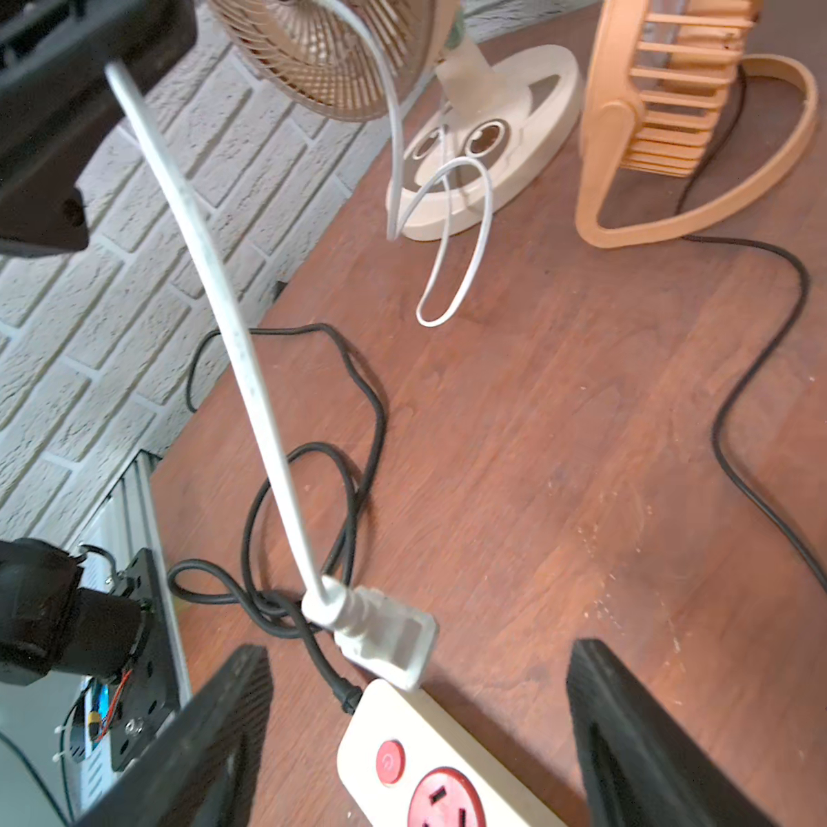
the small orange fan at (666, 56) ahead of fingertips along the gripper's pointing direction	20.9 centimeters
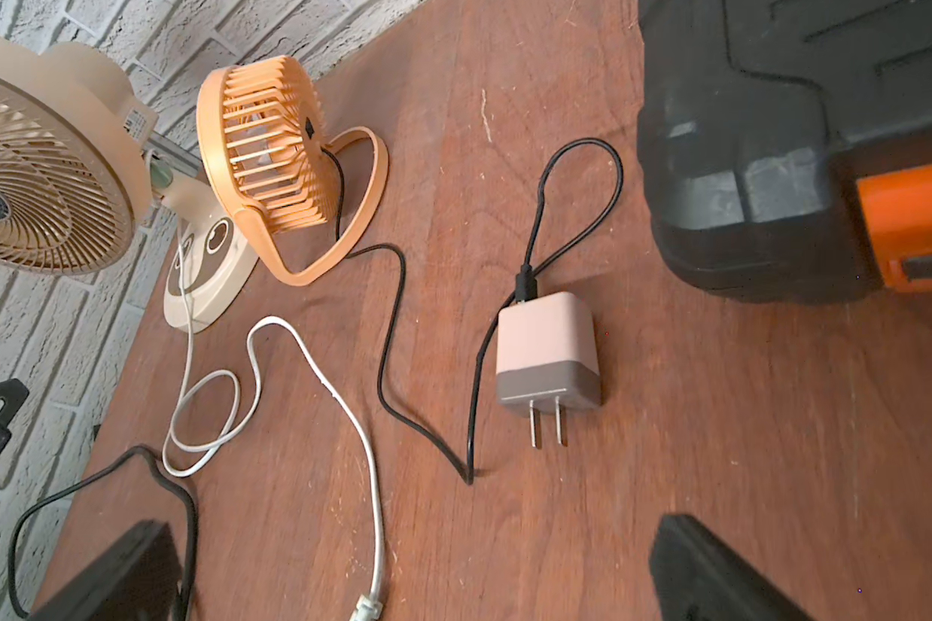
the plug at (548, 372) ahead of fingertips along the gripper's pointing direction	10.6 centimeters
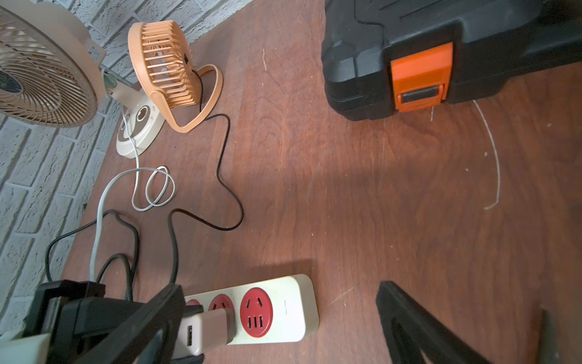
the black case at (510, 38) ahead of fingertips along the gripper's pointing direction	7.6 centimeters
